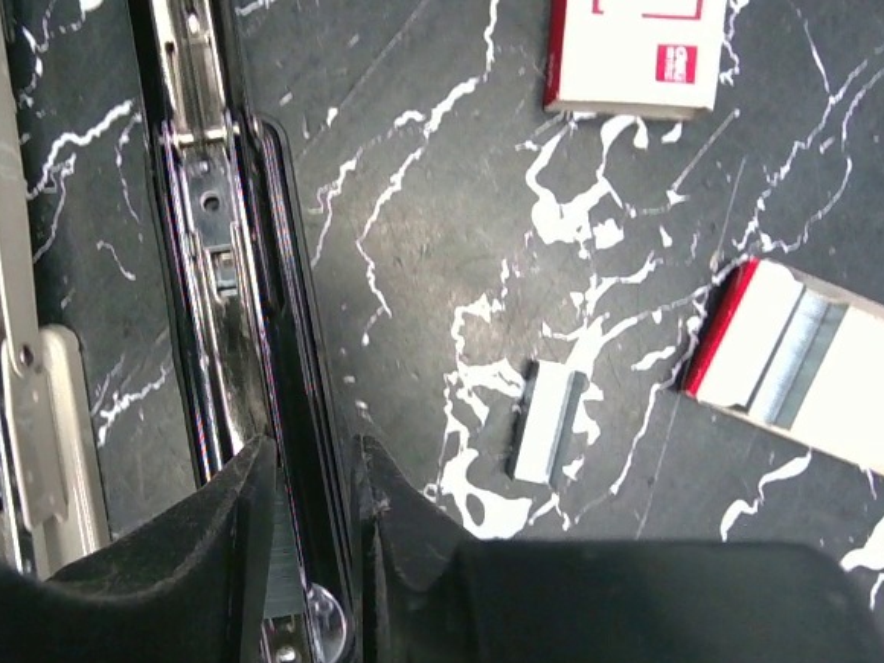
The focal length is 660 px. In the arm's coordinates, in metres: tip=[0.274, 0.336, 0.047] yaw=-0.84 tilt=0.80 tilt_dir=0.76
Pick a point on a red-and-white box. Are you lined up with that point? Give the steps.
Red-and-white box: pixel (633, 60)
Where the gripper would land if lowered straight down: (315, 439)
Offset right in the picture ≈ 0.079 m
Offset up in the picture ≈ 0.092 m
Picture right, in the arm's axes = (cos(yaw), sin(yaw)) = (cos(-0.84), sin(-0.84)) = (0.667, -0.745)
Picture up, in the arm's axes = (-sin(yaw), cos(yaw)) = (0.745, 0.667)
Move = offset right * picture right + offset up * picture up = 0.079 * (0.667, -0.745) + 0.092 * (0.745, 0.667) = (0.121, 0.003) m
Target = tip + move = (0.274, 0.336) + (0.121, 0.003) = (0.395, 0.339) m
Length of the move = sqrt(0.121^2 + 0.003^2) = 0.121 m
Lined up (within 0.02 m)? 0.121 >= 0.02, so no
